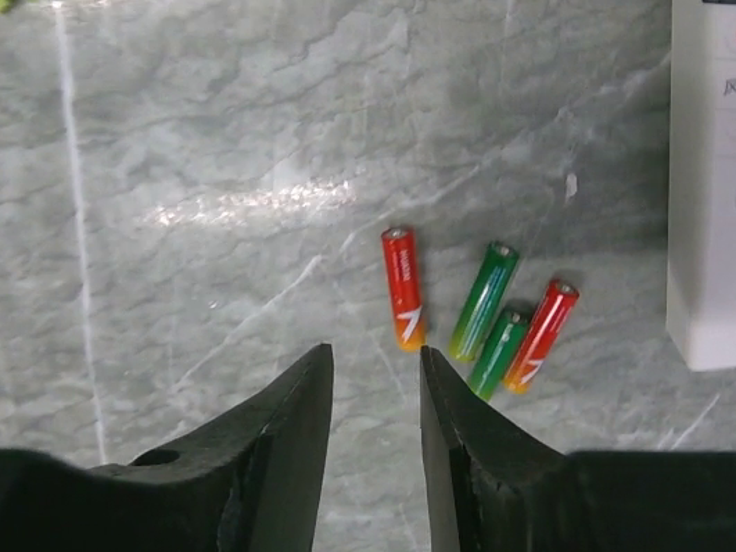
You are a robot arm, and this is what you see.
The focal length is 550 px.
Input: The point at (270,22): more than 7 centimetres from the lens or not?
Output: Yes.
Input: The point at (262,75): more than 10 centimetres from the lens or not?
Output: Yes.
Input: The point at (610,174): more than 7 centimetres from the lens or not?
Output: Yes.
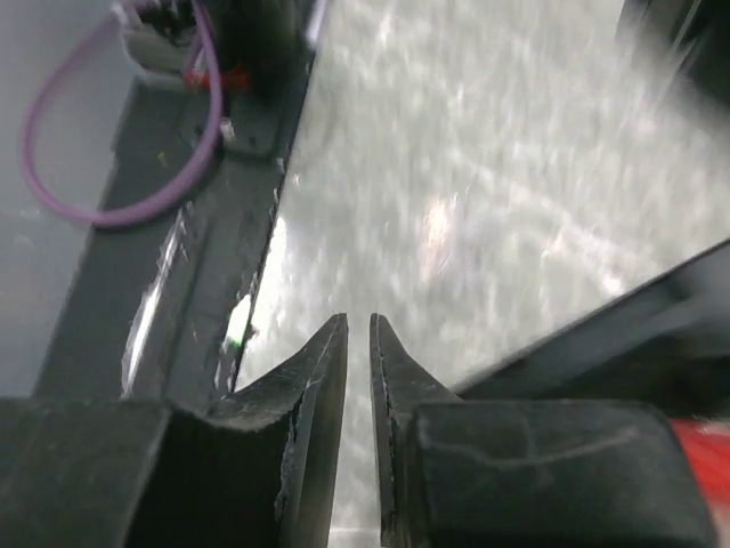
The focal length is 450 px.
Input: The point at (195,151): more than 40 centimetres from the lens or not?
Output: No.
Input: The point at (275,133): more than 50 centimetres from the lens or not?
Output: No.
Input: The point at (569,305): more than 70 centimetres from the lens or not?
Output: No.
